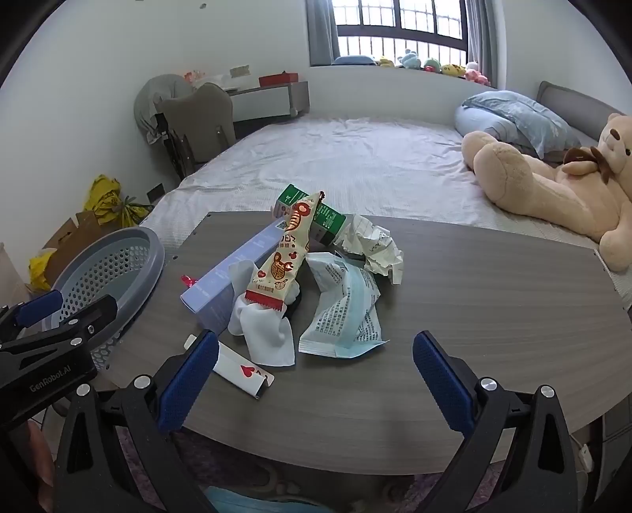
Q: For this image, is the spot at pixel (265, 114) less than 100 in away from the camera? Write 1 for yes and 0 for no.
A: 1
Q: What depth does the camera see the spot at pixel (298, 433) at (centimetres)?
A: 14.7 cm
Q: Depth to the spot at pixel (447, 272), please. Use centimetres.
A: 25.0 cm
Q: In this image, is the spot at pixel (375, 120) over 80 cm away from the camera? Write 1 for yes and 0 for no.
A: 1
